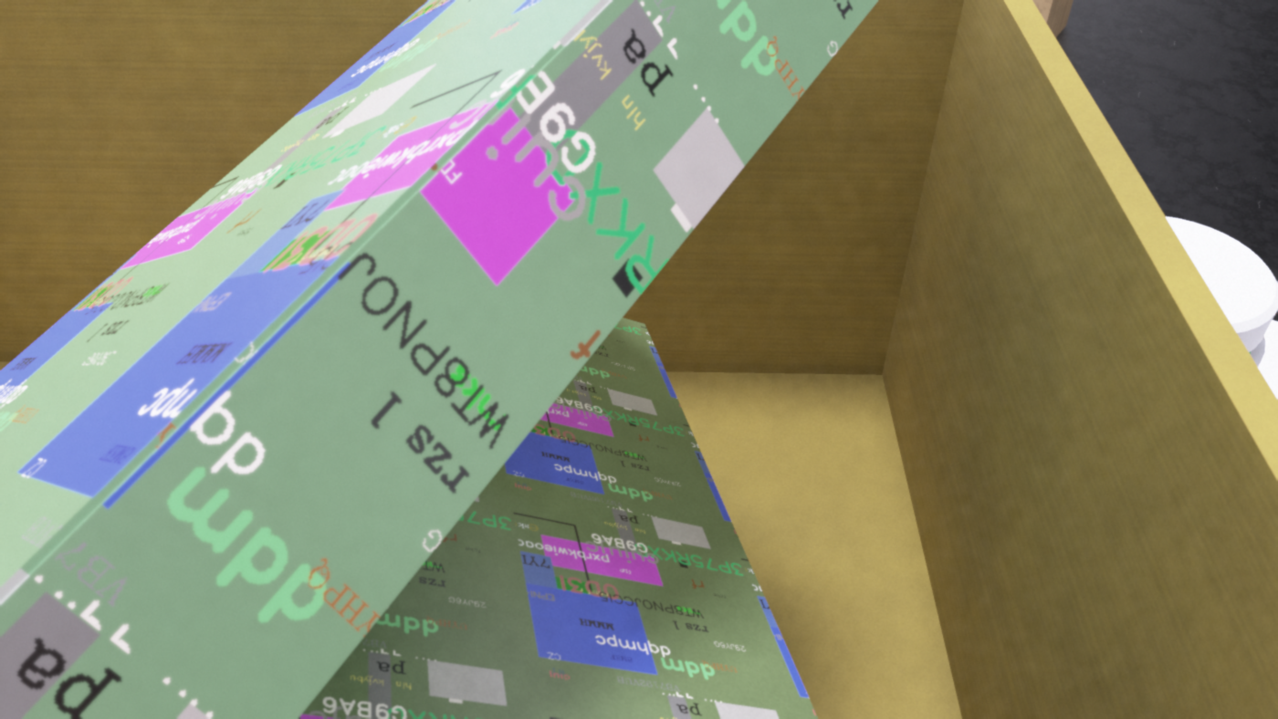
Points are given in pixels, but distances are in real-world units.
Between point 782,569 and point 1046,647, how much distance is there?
113 millimetres

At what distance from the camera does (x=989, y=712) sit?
294mm

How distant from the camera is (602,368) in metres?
0.314

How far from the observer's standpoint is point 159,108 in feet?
1.158

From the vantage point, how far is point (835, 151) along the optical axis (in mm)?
362

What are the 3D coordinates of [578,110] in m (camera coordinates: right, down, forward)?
(-0.009, -0.035, 0.154)

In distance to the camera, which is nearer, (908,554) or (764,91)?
(764,91)

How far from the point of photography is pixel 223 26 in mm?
334

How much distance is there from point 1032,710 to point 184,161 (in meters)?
0.306

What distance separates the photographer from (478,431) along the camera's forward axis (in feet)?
0.469

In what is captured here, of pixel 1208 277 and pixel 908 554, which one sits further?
pixel 908 554

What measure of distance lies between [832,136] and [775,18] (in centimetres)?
18.4

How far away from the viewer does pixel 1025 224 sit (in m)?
0.272

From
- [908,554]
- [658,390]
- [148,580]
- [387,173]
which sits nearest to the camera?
[148,580]

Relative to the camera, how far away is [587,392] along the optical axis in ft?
0.976

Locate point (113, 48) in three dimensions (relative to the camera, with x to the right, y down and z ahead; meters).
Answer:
(-0.163, -0.096, 0.340)

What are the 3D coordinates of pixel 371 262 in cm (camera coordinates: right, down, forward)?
(-3.3, -1.2, 13.4)

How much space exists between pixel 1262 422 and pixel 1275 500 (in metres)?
0.014

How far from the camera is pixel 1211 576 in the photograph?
0.182m

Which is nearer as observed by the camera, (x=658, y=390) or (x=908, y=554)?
(x=658, y=390)

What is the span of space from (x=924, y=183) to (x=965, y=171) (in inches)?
1.82

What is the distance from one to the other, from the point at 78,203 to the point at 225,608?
306 mm

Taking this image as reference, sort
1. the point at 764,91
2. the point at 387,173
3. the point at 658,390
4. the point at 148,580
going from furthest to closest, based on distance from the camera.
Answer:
the point at 658,390 → the point at 764,91 → the point at 387,173 → the point at 148,580
